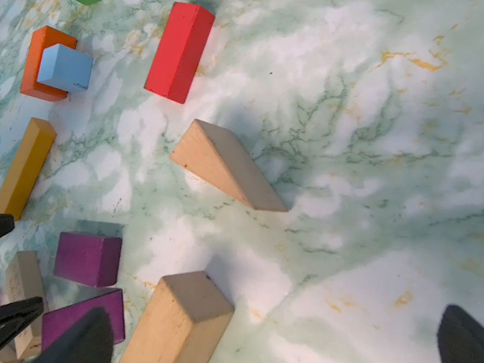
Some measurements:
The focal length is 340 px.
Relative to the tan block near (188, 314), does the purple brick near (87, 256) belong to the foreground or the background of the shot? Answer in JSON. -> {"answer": "the background"}
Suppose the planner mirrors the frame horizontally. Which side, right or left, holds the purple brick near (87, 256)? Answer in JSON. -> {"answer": "right"}
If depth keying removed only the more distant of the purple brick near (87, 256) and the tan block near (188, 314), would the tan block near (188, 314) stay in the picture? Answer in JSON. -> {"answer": "yes"}
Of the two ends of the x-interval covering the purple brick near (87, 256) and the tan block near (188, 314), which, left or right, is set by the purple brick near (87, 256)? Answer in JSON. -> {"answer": "left"}
